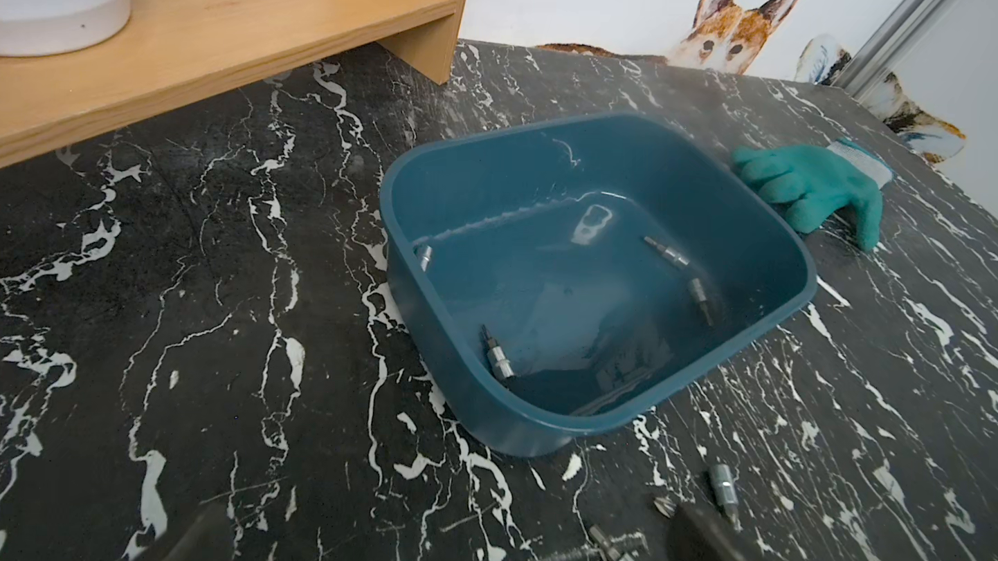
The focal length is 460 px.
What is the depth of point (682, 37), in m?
0.579
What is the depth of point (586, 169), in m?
0.344
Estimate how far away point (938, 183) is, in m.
0.547
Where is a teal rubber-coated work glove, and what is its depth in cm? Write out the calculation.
Pixel: (816, 179)
Endpoints: (735, 164), (881, 202)
Apparent size = √((881 - 735)² + (202 - 164)²) = 151 px
Actual size ≈ 13.5 cm
Distance from the camera = focal length × actual size / apparent size = 460 × 13.5 / 151 = 41.1 cm
